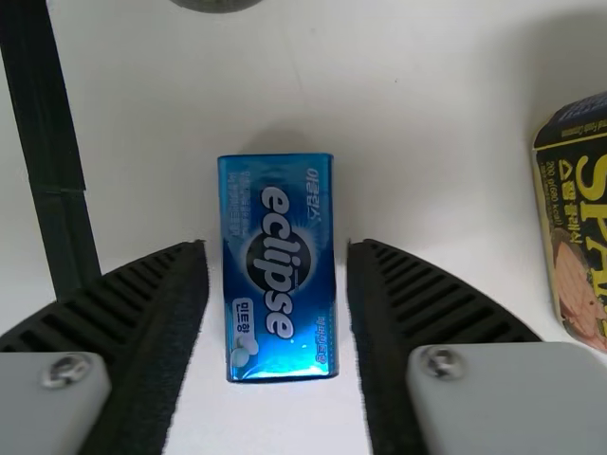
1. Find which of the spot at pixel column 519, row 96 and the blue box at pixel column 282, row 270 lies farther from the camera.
the spot at pixel column 519, row 96
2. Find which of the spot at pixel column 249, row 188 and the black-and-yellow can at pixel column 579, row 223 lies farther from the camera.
the black-and-yellow can at pixel column 579, row 223
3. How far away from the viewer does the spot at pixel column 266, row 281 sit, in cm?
10.8 cm
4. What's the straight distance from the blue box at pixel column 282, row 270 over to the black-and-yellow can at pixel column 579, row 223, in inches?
4.1 in
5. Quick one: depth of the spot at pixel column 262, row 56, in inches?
5.6 in
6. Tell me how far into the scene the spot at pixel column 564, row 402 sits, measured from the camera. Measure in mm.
54 mm
